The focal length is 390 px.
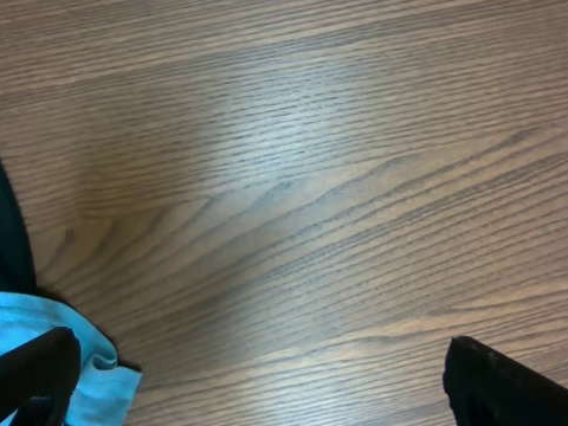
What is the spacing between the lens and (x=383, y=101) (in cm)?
26.9

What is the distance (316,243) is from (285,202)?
3.6 centimetres

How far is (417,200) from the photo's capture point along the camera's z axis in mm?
281

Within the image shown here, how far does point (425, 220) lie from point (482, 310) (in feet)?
0.284

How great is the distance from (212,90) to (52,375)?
0.204m

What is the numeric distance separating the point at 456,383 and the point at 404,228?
7.77 inches

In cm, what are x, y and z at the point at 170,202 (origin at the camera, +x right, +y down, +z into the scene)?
(-7.6, -0.7, 25.3)

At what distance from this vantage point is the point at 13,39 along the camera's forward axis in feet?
0.744

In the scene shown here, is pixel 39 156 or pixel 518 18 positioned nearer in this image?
pixel 39 156

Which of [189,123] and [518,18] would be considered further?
[518,18]

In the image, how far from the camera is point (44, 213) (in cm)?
24.1

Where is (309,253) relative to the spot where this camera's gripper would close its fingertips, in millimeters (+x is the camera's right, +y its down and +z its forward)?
(23, -5, 178)

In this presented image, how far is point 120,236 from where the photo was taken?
25.0cm

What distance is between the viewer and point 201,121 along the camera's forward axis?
0.251m

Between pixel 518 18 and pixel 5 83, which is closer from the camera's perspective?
pixel 5 83

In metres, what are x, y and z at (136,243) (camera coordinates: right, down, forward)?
(-0.099, 0.020, 0.252)

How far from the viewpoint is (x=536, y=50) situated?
0.928ft

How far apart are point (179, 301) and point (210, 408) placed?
84mm

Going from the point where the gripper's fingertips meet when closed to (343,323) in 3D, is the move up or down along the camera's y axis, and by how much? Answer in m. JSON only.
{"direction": "down", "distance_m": 0.047}

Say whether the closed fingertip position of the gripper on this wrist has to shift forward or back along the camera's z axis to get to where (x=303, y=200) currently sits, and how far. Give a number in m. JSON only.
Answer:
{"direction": "forward", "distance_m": 0.173}

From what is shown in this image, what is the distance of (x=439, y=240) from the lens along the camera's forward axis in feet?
0.944

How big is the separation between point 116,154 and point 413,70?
209 mm

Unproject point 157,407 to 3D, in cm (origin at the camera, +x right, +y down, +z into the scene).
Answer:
(-9.0, 13.9, 26.7)

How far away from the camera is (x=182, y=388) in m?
0.269

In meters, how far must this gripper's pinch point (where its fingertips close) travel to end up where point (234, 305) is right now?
0.178
